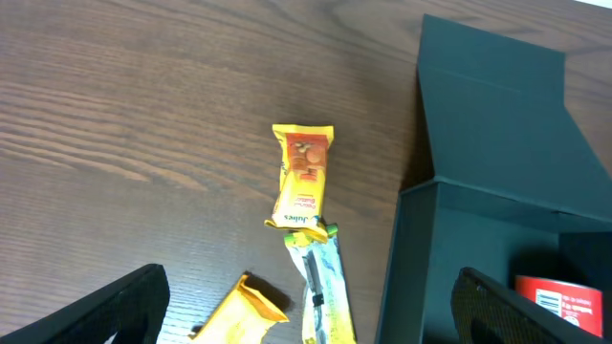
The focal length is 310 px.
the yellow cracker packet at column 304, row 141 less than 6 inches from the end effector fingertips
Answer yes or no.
no
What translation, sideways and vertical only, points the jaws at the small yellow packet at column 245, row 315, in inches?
2.2 to the left, 6.6 down
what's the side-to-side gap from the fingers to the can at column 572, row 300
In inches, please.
9.2 to the right
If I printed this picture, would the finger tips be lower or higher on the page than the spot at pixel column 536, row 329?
higher
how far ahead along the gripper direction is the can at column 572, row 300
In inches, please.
4.9
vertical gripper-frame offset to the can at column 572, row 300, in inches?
5.9 down
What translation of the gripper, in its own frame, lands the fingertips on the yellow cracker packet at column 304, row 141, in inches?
0.2 to the left, 1.6 down, 9.1 forward
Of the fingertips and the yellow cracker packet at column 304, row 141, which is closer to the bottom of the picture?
the fingertips
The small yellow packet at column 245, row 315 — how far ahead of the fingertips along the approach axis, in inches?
4.8
